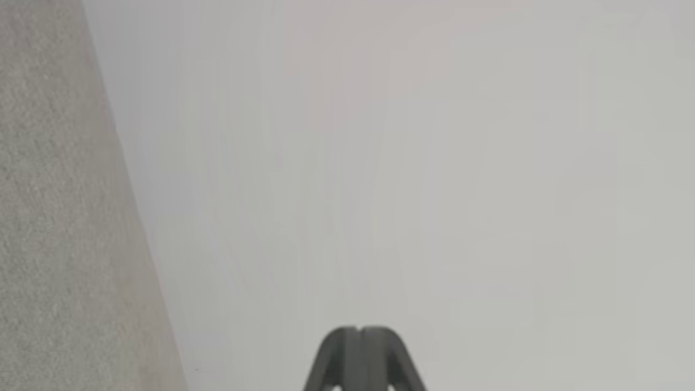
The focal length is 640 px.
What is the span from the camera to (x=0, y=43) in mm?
262

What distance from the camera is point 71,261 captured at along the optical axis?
302 millimetres

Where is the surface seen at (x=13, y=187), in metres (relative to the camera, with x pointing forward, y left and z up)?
(0.257, 0.134, 0.003)

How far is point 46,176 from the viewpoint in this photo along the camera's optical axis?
287mm

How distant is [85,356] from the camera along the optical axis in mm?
306

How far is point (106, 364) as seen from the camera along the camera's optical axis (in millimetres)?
331

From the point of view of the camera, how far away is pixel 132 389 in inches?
14.49

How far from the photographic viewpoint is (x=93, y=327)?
319mm

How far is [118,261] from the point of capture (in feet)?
1.206

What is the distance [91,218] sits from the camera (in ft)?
1.090
